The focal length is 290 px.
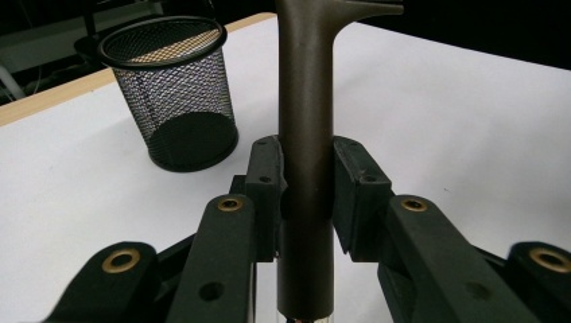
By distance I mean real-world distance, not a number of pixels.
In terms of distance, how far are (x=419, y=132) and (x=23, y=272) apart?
0.33 meters

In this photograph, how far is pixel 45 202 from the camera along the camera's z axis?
0.23 metres

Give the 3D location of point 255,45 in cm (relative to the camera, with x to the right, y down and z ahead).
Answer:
(-4.5, -17.3, 43.3)

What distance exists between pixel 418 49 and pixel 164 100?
0.36 m

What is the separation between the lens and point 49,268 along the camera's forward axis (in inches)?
7.38

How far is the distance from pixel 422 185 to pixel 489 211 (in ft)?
0.16

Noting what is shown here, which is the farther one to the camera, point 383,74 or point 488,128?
point 383,74

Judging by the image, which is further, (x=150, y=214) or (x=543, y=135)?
(x=543, y=135)

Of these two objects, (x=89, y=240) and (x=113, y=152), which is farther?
(x=113, y=152)

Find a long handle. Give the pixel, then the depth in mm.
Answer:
(306, 121), 83 mm

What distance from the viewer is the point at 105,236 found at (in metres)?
0.20

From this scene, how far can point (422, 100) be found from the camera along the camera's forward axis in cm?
31.9

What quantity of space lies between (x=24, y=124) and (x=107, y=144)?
0.11 meters

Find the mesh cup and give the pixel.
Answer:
(177, 94)

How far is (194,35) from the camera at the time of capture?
9.17 inches

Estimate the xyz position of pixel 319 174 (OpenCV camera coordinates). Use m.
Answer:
(0.010, 0.004, 0.088)

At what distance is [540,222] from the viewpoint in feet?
0.67

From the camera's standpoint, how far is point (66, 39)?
1319 millimetres

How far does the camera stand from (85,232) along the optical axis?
8.14 inches
